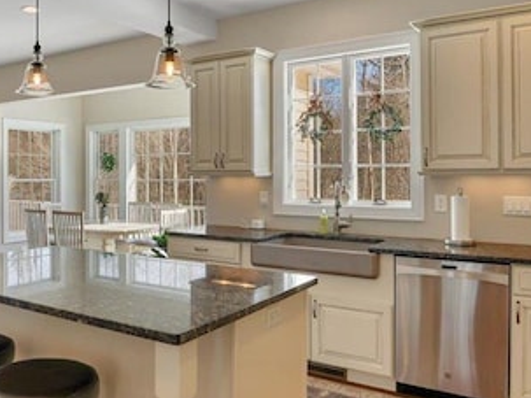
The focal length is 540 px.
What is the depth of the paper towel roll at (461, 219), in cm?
341.8
